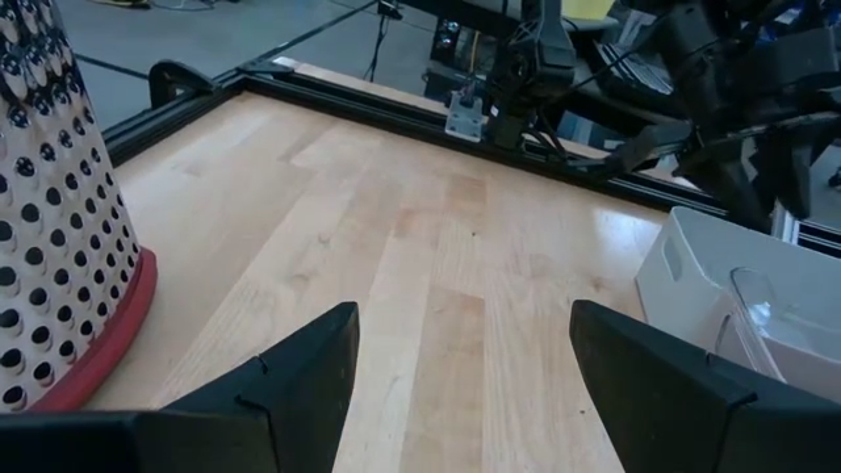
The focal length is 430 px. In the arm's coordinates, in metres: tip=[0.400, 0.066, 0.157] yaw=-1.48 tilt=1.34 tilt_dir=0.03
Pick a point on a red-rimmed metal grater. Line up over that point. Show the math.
Red-rimmed metal grater: at (54, 250)
Going straight down, the gripper lands: below the picture
Offset right in the picture ≈ -0.158 m
Offset up in the picture ≈ 0.069 m
Picture right, in the arm's axes = (cos(yaw), sin(yaw)) = (cos(-1.48), sin(-1.48)) = (0.091, -0.996)
Picture up, in the arm's axes = (-sin(yaw), cos(yaw)) = (0.996, 0.091)
Move = offset right * picture right + offset up * picture up = -0.158 * (0.091, -0.996) + 0.069 * (0.996, 0.091) = (0.054, 0.164) m
New position = tip + move = (0.400, 0.066) + (0.054, 0.164) = (0.454, 0.230) m
Length of the move = sqrt(0.054^2 + 0.164^2) = 0.173 m
Already lined up (within 0.02 m)? 0.173 >= 0.02, so no
